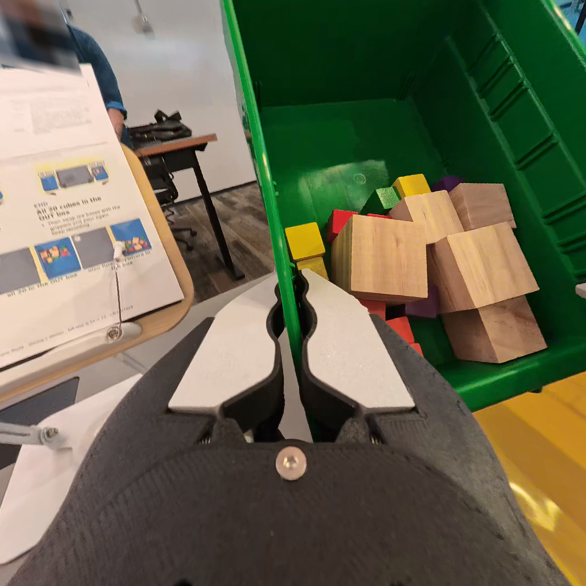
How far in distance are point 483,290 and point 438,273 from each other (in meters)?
0.028

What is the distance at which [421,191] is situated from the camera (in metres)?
0.198

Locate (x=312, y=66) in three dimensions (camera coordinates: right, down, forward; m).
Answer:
(0.017, -0.190, 0.207)

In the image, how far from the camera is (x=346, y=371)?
72mm

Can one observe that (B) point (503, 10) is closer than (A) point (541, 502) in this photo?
Yes

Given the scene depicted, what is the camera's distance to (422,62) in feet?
0.729

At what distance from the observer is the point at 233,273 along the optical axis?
1.993 meters

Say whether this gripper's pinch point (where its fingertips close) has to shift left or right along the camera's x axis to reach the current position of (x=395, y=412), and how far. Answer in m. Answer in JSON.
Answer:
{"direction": "right", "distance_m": 0.025}

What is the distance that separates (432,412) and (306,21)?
0.846ft

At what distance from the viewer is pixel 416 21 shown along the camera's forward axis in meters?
0.195

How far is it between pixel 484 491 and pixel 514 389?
0.430 ft

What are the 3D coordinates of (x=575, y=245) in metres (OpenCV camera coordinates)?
(0.186, -0.031, 0.162)

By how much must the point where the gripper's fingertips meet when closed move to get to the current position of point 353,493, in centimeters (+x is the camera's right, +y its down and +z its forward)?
(1.1, 4.7, -9.8)

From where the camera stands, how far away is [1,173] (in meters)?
0.239

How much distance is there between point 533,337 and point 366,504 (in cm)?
19.1

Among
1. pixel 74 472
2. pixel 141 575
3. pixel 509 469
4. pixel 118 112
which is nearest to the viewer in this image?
pixel 141 575

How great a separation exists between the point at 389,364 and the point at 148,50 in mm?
4668

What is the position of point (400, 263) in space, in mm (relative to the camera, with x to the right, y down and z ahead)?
(68, -19, 155)

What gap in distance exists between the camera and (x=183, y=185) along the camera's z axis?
394.7 centimetres

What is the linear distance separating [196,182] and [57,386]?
4.270 m

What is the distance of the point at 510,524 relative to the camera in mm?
45

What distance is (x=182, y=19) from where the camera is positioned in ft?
10.261

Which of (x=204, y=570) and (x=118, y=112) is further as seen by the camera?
(x=118, y=112)

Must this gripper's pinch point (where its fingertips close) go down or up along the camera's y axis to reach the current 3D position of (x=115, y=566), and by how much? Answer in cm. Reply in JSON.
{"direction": "down", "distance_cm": 5.2}

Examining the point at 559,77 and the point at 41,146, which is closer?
the point at 559,77

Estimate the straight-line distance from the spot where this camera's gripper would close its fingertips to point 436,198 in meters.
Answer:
0.129

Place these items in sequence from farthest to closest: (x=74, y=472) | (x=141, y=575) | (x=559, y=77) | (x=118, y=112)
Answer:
(x=118, y=112)
(x=74, y=472)
(x=559, y=77)
(x=141, y=575)
